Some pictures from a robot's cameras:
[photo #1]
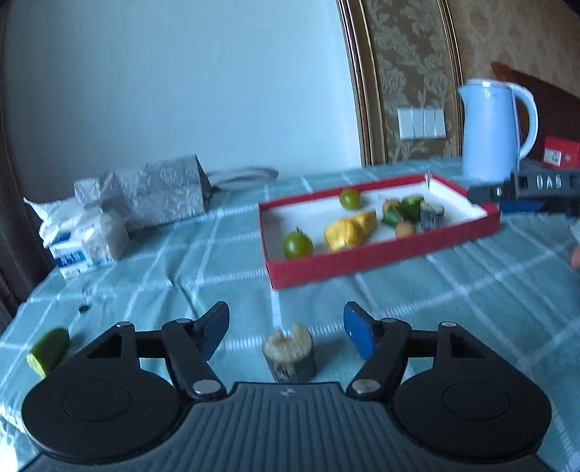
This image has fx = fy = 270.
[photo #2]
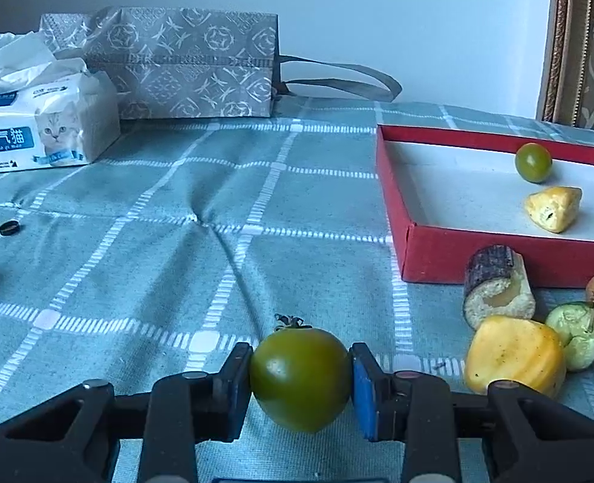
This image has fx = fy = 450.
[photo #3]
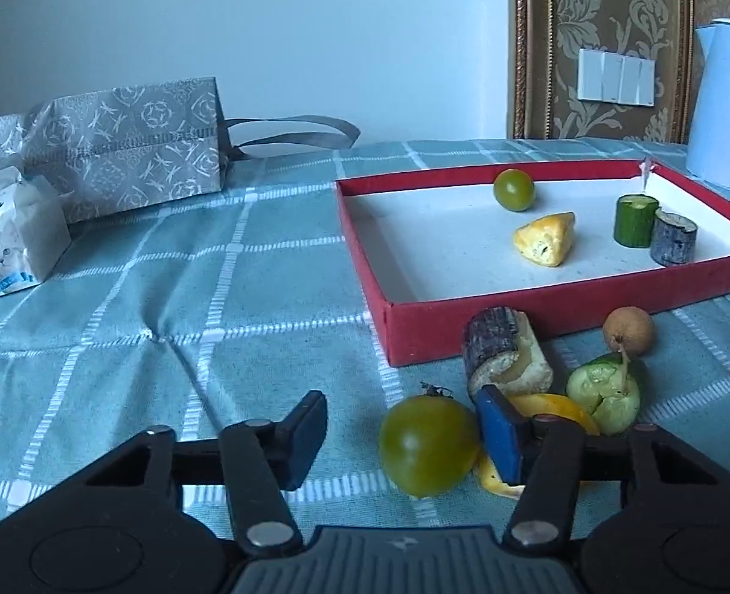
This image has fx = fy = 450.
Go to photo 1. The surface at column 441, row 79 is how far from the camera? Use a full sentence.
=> Measured from the camera, the surface at column 441, row 79 is 63.2 cm away.
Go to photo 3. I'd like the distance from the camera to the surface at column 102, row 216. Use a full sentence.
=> The surface at column 102, row 216 appears at a camera distance of 41.2 cm.
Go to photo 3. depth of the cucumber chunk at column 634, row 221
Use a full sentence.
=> The depth of the cucumber chunk at column 634, row 221 is 28.0 cm.
